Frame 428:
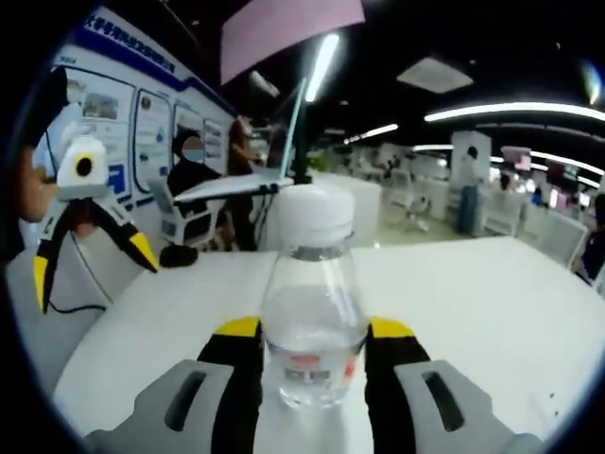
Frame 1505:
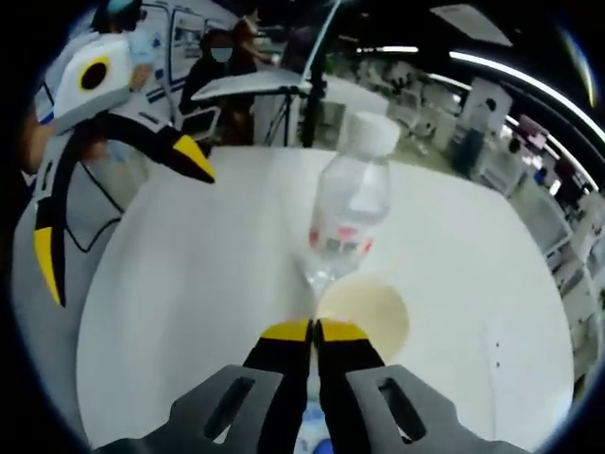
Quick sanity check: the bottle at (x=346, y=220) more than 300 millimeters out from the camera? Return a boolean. false
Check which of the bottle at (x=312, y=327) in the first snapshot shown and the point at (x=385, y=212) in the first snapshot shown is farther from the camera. point at (x=385, y=212) in the first snapshot shown
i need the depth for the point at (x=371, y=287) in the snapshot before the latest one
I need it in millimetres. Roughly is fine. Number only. 314
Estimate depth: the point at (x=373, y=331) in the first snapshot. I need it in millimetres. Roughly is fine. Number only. 87
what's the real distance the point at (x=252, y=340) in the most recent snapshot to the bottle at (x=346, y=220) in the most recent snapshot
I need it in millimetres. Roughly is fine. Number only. 144
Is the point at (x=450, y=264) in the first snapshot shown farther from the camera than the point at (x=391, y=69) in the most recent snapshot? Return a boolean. false
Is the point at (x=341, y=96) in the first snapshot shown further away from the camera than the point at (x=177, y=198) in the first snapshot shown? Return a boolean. true
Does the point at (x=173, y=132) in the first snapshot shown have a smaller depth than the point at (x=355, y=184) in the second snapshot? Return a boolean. false
